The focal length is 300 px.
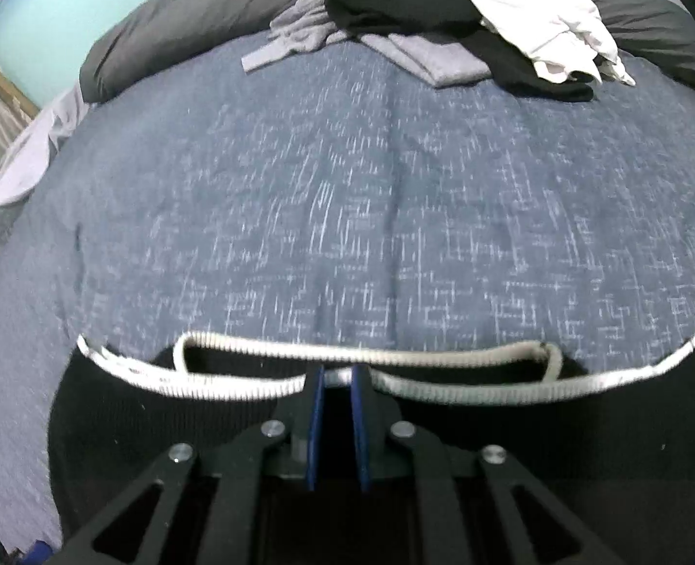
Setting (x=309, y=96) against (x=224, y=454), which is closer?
(x=224, y=454)

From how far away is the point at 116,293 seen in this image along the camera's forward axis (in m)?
0.18

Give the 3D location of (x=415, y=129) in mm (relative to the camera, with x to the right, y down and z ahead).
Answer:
(51, -114, 196)

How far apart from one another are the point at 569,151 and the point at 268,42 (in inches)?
18.38

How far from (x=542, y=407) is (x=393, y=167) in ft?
0.52

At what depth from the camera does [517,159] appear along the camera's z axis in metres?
0.17

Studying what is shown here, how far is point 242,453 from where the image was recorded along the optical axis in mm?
65

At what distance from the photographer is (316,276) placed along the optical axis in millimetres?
154

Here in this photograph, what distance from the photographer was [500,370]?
0.11 meters

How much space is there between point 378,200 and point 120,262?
21.1cm

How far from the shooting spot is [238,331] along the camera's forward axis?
0.488ft

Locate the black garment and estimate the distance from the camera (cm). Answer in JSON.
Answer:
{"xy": [143, 423], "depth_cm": 11.2}

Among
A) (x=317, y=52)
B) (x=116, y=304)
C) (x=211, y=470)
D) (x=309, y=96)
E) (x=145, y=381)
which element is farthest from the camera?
(x=317, y=52)

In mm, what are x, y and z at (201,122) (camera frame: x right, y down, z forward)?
(-162, -183, 270)

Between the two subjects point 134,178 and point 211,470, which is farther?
point 134,178

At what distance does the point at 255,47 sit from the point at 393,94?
1.089 feet

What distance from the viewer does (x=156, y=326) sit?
0.527ft

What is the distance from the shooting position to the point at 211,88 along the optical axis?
31.8 cm
